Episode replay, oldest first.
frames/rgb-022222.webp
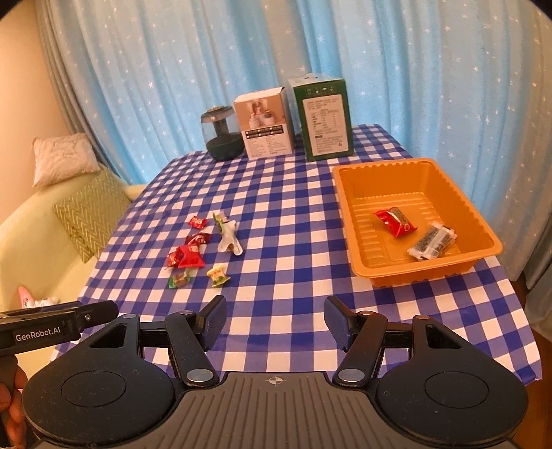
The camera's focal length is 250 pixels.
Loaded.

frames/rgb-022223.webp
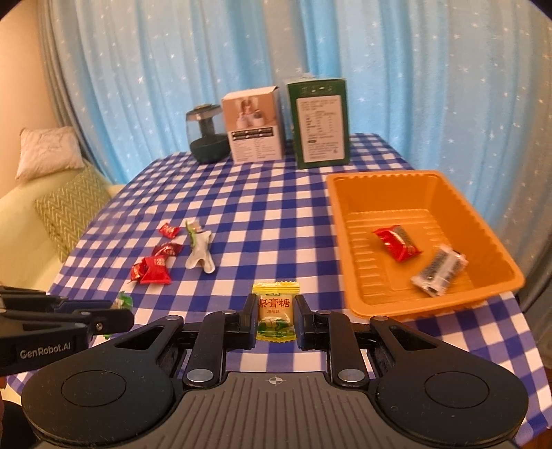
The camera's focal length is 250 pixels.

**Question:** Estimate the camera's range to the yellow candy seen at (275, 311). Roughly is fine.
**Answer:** about 131 mm

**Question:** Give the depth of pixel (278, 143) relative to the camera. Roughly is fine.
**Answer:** about 628 mm

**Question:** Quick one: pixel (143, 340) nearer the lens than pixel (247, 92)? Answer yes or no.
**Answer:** yes

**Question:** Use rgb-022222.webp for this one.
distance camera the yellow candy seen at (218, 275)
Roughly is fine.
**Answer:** about 402 mm

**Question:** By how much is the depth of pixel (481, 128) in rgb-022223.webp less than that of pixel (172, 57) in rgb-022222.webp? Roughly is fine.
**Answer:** 242 mm

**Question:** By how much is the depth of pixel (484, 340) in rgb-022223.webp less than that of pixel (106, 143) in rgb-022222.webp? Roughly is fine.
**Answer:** 1058 mm

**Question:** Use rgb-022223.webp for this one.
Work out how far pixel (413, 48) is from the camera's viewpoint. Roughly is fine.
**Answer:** about 560 mm

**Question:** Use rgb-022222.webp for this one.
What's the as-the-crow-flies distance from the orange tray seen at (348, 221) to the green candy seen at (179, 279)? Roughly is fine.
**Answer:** about 283 mm

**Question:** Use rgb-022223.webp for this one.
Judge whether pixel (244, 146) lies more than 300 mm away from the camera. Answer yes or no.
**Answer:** yes

